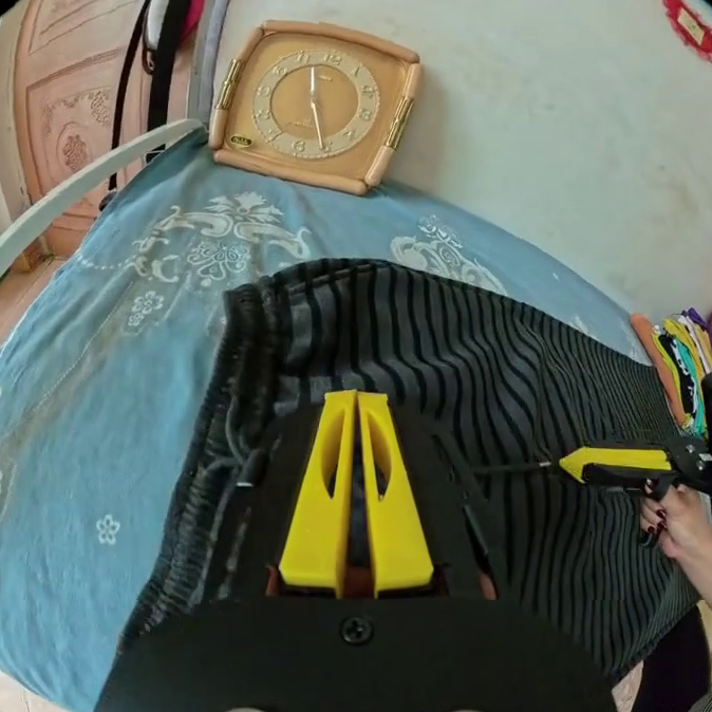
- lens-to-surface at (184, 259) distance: 15.7 inches
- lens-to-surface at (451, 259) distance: 24.4 inches
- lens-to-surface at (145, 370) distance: 11.2 inches
